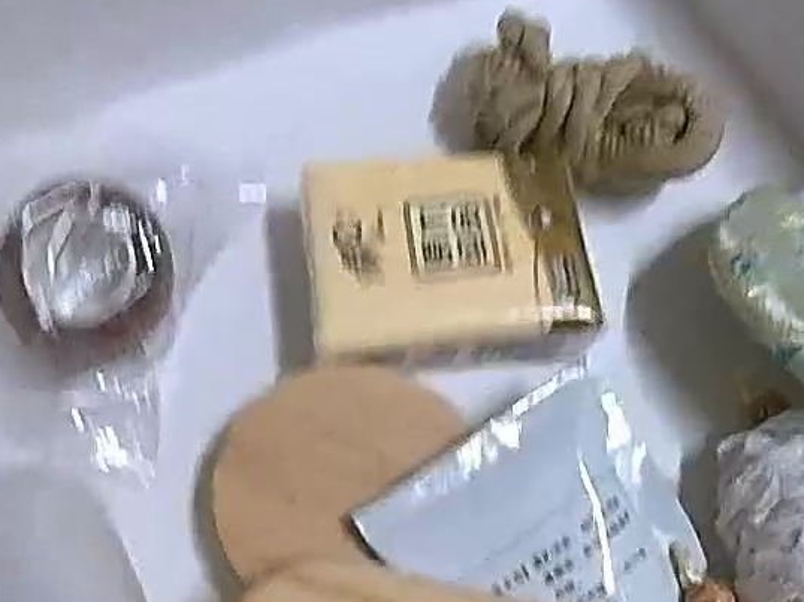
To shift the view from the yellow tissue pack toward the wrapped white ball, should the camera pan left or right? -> right
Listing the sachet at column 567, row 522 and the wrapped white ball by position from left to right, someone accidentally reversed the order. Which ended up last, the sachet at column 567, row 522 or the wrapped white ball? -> the sachet
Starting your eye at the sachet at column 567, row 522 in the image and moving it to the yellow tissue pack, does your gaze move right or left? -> left
